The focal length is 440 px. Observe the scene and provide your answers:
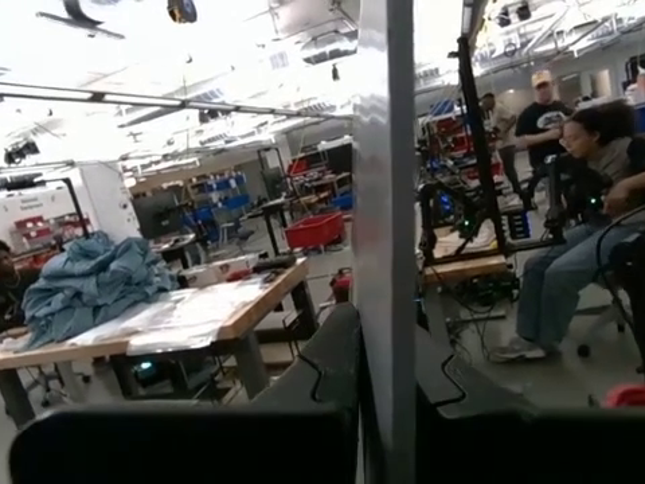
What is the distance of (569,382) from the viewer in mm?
2220

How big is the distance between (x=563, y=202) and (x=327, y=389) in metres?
2.367

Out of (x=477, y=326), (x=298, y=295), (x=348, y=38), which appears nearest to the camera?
(x=298, y=295)

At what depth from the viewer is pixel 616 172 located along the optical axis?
2.029 metres

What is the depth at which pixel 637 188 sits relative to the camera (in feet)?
6.051

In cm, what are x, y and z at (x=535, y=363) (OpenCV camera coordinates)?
(122.0, 69.7, 246.5)

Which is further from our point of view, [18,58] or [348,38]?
[348,38]

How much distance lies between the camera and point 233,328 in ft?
4.442

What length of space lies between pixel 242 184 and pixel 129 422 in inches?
215.04

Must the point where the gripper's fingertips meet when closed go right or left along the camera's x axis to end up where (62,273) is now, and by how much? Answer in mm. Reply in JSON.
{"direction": "left", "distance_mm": 1083}

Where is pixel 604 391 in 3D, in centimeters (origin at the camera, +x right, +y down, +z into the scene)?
(137.2, 73.0, 208.5)

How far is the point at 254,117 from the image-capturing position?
211.35 inches

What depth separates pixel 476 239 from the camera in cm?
229.2

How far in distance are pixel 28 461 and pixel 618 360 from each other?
2.828 metres

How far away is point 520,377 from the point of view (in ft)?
7.807

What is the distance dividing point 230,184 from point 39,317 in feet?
12.251

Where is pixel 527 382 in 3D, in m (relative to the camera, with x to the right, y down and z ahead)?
(1.100, 0.754, 2.310)

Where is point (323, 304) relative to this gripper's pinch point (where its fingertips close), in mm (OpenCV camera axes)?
(-4, 567, 3985)

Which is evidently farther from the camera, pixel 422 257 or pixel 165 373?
pixel 165 373

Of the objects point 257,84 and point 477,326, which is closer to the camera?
point 477,326

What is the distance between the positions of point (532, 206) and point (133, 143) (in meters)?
4.467

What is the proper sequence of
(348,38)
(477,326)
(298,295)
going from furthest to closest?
(348,38), (477,326), (298,295)

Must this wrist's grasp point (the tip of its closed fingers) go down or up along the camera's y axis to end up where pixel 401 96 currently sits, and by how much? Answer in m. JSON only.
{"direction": "up", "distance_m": 0.040}

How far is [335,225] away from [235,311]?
3032 mm

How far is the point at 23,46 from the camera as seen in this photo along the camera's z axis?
300.2 centimetres

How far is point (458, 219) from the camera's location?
2.477 m

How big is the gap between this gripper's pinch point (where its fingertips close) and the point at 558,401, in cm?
242.9
